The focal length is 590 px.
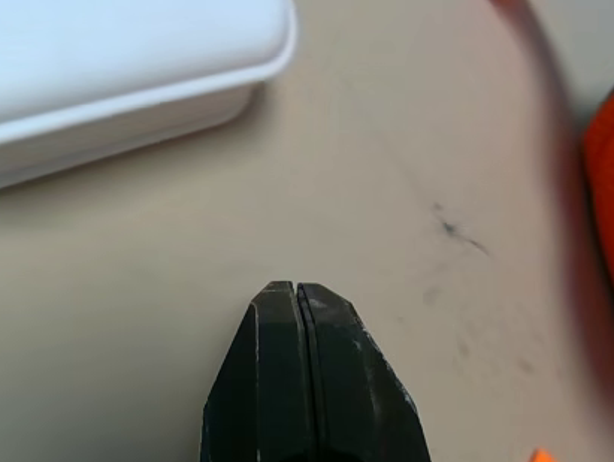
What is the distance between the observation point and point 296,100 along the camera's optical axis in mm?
161

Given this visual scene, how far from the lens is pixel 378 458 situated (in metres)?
0.08

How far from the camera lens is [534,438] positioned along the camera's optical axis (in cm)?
17.4

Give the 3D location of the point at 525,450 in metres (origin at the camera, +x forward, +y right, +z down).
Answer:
(0.170, 0.062, 0.063)

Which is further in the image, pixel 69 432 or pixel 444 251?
pixel 444 251

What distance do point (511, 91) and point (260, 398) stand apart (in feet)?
0.56

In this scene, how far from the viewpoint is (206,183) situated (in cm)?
13.9

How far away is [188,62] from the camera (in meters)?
0.11

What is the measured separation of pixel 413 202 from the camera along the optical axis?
17.5cm

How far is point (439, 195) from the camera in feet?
0.60

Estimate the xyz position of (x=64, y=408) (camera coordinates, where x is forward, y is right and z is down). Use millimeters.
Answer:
(107, -46, 34)

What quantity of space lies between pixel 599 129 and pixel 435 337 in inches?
4.10

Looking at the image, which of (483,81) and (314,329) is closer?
(314,329)

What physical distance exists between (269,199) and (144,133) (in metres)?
0.04

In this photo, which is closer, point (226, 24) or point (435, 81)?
point (226, 24)

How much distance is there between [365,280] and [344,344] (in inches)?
2.33

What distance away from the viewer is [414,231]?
0.17m

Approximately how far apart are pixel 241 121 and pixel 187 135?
0.052 ft

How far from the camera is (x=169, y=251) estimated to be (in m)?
0.13

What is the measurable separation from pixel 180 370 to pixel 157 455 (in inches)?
0.70

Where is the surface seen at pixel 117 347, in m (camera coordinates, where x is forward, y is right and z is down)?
(0.116, -0.039, 0.024)
